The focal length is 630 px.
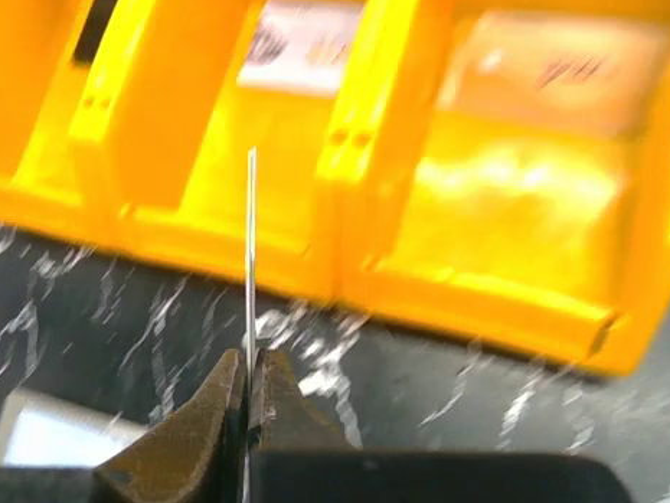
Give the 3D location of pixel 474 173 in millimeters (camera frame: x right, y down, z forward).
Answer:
(66, -37, 309)

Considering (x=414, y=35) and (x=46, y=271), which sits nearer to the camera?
(x=414, y=35)

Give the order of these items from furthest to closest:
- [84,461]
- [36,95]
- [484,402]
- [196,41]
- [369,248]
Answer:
1. [36,95]
2. [196,41]
3. [84,461]
4. [484,402]
5. [369,248]

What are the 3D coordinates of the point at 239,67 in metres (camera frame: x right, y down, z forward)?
(-0.055, -0.104, 0.357)

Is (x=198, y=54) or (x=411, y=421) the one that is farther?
(x=198, y=54)

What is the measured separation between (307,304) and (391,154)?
0.292ft

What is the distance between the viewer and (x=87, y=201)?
0.299m

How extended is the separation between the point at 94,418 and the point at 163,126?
156mm

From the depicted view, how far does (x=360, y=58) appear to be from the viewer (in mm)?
254

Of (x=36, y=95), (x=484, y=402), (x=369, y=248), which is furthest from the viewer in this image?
(x=36, y=95)

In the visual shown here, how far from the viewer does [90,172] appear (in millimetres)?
286

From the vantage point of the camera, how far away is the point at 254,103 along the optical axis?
0.349 meters

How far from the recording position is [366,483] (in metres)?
0.032

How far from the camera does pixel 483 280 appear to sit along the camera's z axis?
0.818 feet

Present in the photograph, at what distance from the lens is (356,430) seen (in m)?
0.287

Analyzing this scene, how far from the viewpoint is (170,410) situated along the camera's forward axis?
0.311m

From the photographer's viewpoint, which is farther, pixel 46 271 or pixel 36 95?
pixel 36 95

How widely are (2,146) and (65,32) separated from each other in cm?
8.8

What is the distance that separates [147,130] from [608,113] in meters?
0.217

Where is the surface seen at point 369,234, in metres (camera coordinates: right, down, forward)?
(0.013, -0.007, 0.256)

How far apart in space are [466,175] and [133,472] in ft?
0.853

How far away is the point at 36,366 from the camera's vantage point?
337 mm

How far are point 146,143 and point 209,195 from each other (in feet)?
0.161
